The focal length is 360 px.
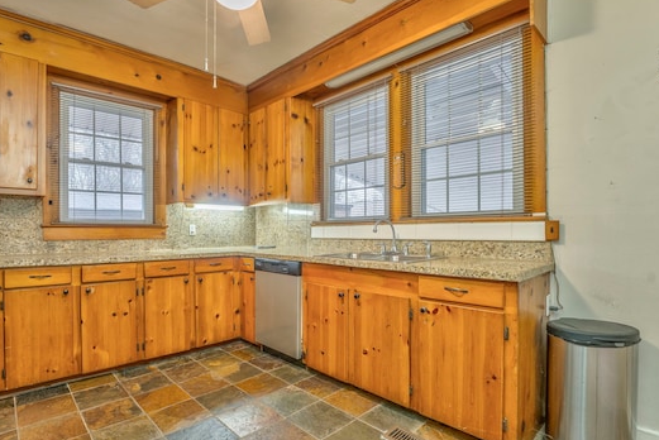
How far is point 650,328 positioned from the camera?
195cm

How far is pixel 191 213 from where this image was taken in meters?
3.91

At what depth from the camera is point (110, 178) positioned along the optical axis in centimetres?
339

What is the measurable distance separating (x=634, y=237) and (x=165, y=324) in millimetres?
3321

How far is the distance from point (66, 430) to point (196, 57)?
3157 millimetres

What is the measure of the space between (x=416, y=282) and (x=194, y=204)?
101 inches

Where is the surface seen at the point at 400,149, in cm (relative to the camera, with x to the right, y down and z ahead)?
(59, -58, 307)

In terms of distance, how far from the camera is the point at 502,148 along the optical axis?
2.53m

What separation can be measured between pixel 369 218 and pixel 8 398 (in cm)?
305

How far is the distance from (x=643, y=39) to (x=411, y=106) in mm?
1409

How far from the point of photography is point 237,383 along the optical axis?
2.61 m

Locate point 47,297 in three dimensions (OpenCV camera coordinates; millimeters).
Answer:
(-2038, 563, 2462)

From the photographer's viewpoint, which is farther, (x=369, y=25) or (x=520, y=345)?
(x=369, y=25)

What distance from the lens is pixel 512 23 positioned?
7.99 ft

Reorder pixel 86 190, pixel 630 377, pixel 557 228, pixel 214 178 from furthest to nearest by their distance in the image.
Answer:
1. pixel 214 178
2. pixel 86 190
3. pixel 557 228
4. pixel 630 377

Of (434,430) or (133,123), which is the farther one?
(133,123)

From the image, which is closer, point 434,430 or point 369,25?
point 434,430

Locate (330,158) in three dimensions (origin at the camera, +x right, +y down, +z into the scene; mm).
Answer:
(3, -631, 3751)

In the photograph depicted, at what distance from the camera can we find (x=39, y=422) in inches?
79.8

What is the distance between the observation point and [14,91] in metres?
2.65

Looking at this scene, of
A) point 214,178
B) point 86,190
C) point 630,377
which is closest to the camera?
point 630,377

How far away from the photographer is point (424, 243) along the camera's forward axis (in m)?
2.83

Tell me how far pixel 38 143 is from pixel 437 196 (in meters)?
3.18
